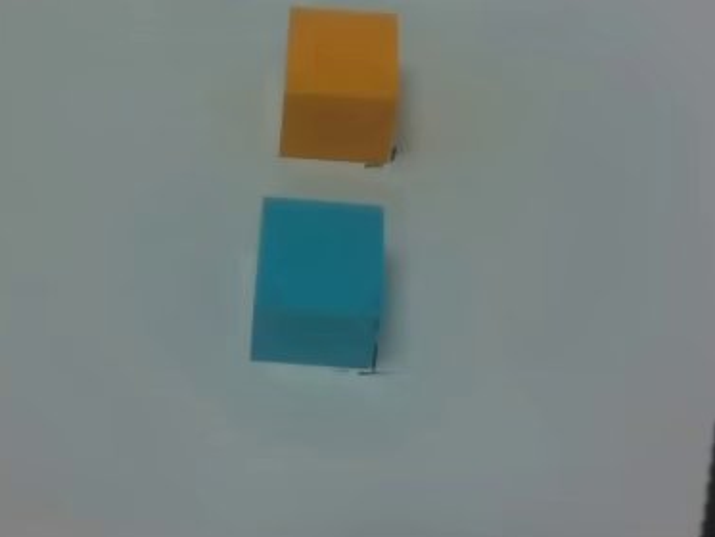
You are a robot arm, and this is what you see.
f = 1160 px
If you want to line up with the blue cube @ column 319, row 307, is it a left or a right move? Right
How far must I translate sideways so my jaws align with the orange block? 3.4 cm right
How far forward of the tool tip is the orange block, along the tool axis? 28.9 cm
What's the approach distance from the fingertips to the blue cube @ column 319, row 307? 22.0 cm
